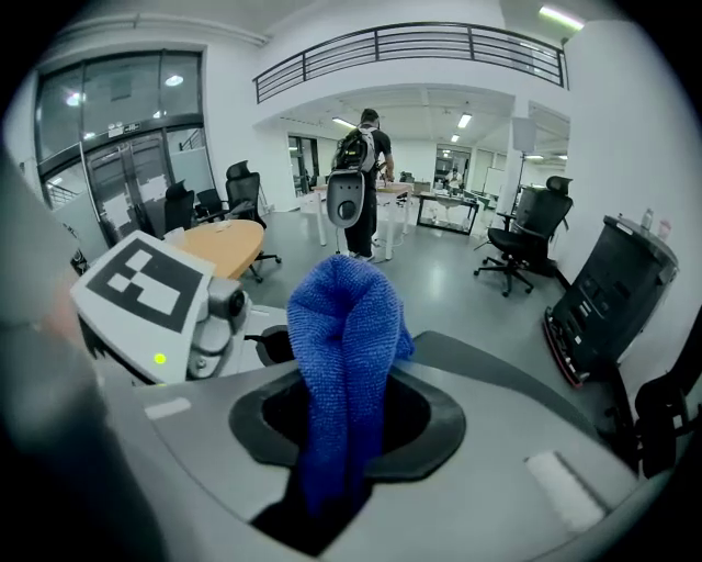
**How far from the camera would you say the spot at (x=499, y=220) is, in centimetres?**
It's about 199.9 cm away.

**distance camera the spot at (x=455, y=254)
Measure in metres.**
Its depth is about 1.976 m.

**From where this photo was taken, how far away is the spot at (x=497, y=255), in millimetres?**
Roughly 1933 mm.

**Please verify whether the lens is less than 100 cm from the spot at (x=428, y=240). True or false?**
False.

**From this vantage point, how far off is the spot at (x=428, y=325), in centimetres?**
About 112.5 cm from the camera.

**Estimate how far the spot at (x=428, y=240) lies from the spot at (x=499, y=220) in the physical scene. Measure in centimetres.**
~125.7 cm

